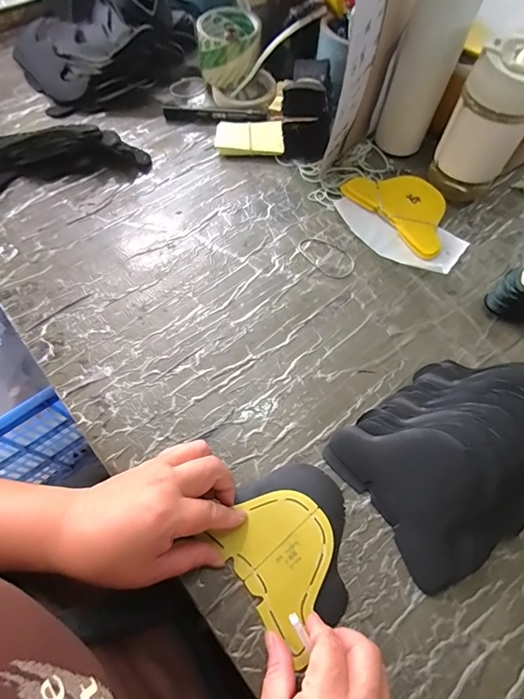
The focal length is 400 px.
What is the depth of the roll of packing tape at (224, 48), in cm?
58.1
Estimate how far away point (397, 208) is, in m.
0.496
